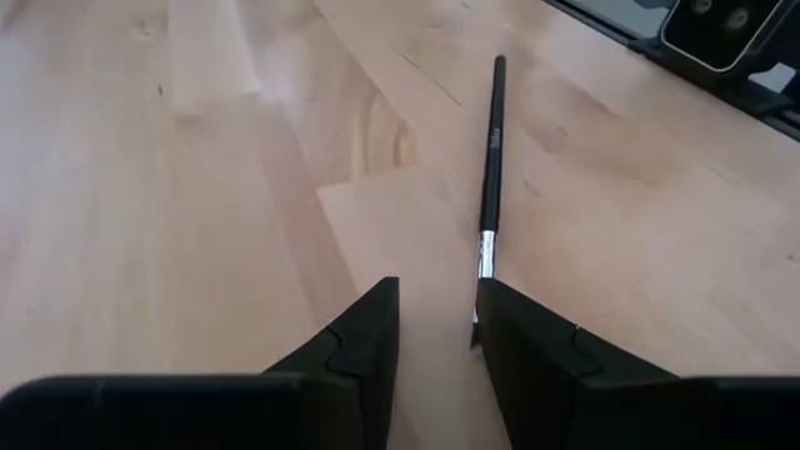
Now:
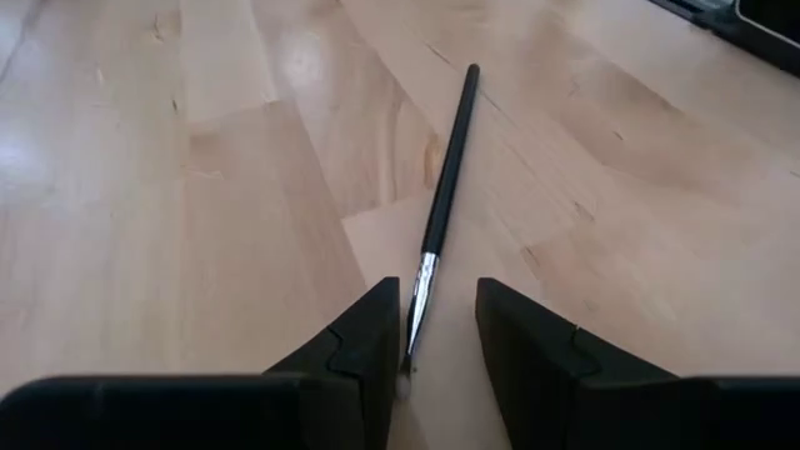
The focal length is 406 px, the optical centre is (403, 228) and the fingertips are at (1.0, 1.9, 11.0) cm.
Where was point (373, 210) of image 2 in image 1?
[346, 182]
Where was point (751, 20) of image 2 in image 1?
[675, 47]
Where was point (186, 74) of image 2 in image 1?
[173, 65]
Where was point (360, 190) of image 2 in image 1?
[334, 167]
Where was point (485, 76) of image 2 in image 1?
[451, 80]
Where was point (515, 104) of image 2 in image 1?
[475, 102]
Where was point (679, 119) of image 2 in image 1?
[616, 120]
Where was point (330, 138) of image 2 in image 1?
[308, 124]
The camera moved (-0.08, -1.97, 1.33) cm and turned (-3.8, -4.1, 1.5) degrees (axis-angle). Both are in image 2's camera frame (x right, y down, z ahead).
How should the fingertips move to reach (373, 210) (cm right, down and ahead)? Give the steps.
Match in image 1: (346, 182)
Lens distortion: small
Without the rotation = (346, 182) rotated by (3.8, 4.1, -1.5) degrees = (373, 156)
Shift in y = 156 - 210 = -54 px
Pixels from centre = 156 - 228 = -72 px
Depth = (focal length · move down - pixels from centre · move ahead) / shift = (406 · (-1.97) - (-72) · 1.33) / (-54) = (-799.82 - (-95.76)) / (-54) = -704.06 / (-54) = 13.0 cm
Right of the camera = (x - centre x) · depth / focal length = (373 - 403) · 13.0 / 406 = -1.0 cm
Down from the camera = (y - centre y) · depth / focal length = (210 - 228) · 13.0 / 406 = -0.6 cm
From the fingertips = (right, down, depth) - fingertips = (-1.0, -0.6, 13.0) - (1.0, 1.9, 11.0) = (-2.0, -2.5, 2.0) cm
Is that point where the fingertips would close? no
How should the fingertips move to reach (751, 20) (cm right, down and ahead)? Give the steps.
Match in image 1: (675, 47)
Lens distortion: small
Without the rotation = (675, 47) rotated by (3.8, 4.1, -1.5) degrees = (724, -5)
Shift in x = 724 - 751 = -27 px
Pixels from centre = 724 - 403 = 321 px
Depth = (focal length · move right - pixels from centre · move ahead) / shift = (406 · (-0.08) - 321 · 1.33) / (-27) = (-32.48 - 426.93) / (-27) = -459.41 / (-27) = 17.0 cm
Right of the camera ≈ 14.8 cm
Down from the camera ≈ -8.8 cm
From the fingertips = (right, down, depth) - fingertips = (14.8, -8.8, 17.0) - (1.0, 1.9, 11.0) = (13.8, -10.7, 6.0) cm
Is that point where the fingertips would close? no
